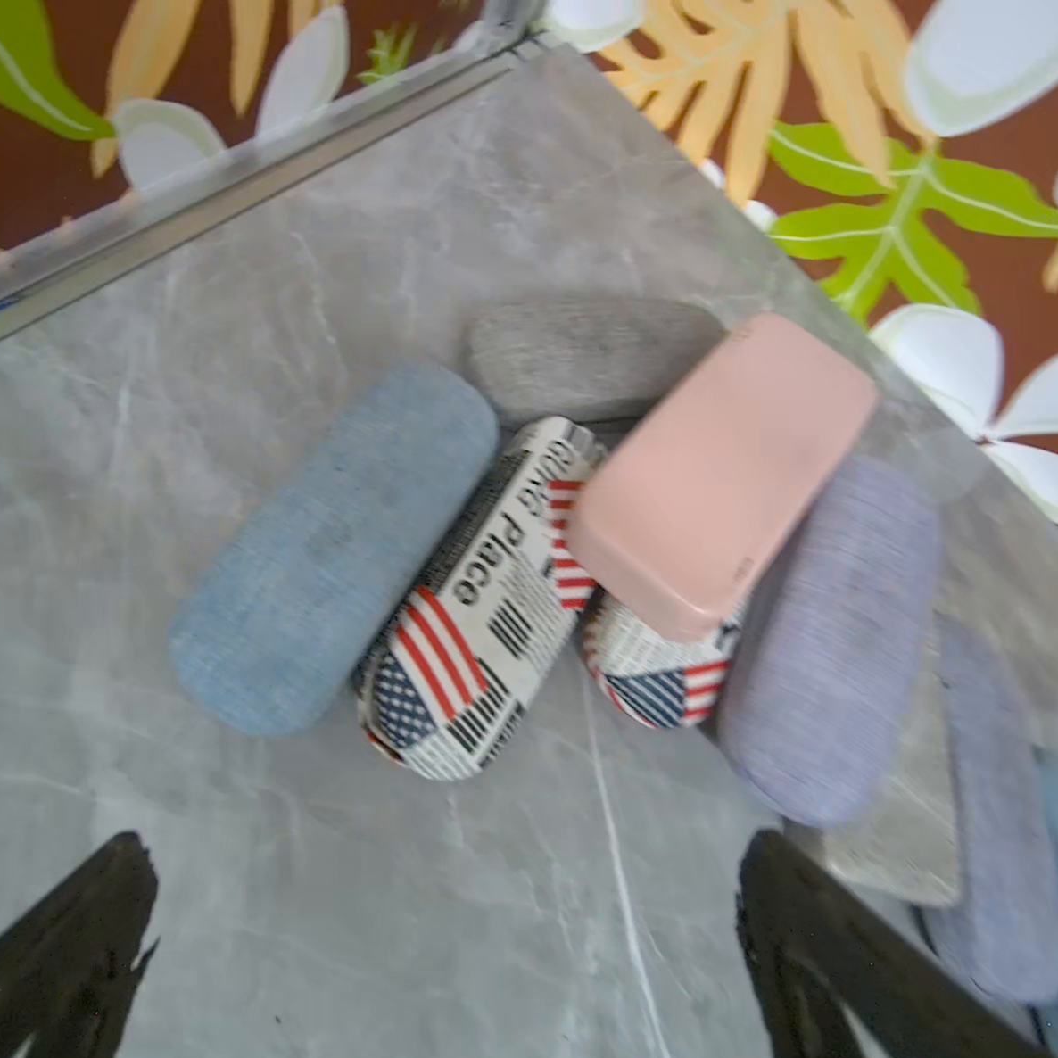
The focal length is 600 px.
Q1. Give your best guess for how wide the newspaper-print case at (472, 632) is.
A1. About 6.4 centimetres.

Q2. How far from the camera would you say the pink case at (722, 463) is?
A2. About 24.3 centimetres.

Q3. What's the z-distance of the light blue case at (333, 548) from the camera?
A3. About 21.3 centimetres.

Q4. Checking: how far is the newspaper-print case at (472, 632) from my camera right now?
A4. About 22.2 centimetres.

